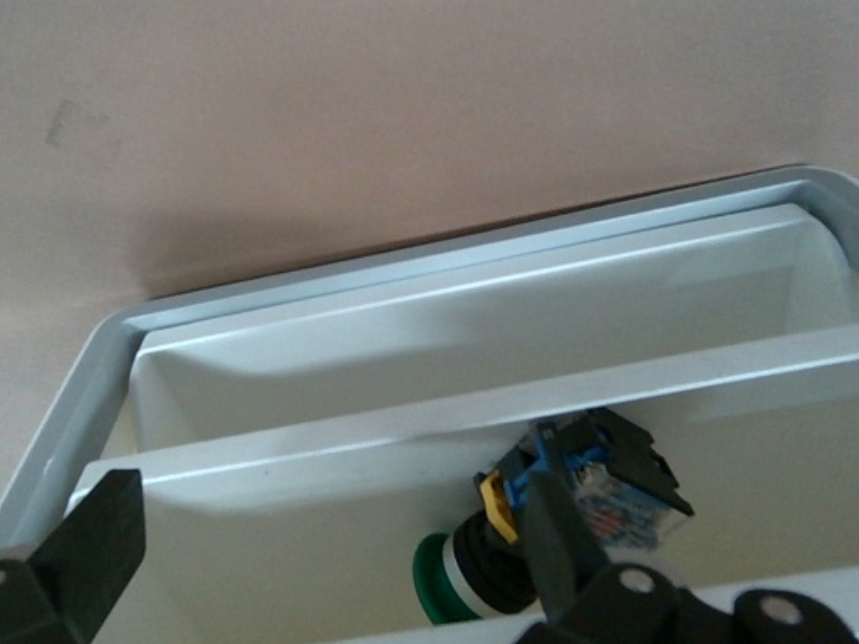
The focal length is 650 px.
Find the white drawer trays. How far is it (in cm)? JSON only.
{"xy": [339, 356], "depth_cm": 25.4}
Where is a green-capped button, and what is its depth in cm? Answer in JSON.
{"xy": [463, 572], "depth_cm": 18.8}
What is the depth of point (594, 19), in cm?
20.9
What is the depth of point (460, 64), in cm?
21.7
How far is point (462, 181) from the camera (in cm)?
24.1
